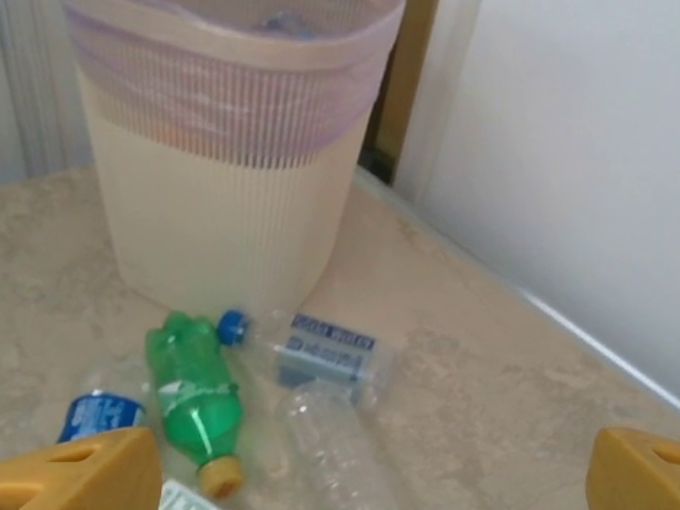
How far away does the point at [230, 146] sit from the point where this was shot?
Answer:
433mm.
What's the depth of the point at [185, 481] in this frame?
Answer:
445mm.
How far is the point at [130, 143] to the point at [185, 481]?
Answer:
270mm.
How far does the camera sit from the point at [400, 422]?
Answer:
519mm.
